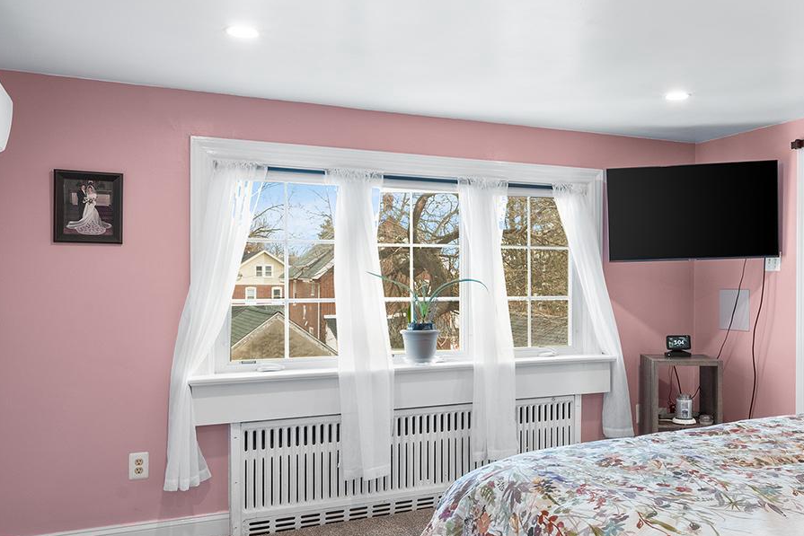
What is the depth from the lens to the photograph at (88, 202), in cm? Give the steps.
Edges: (88, 171), (88, 243)
Actual size across the view ≈ 31.2 cm
Size in the image = 243 - 171 = 72 px
Focal length ≈ 710 px
Depth = focal length * actual size / size in the image = 710 * 31.2 / 72 = 307.7 cm
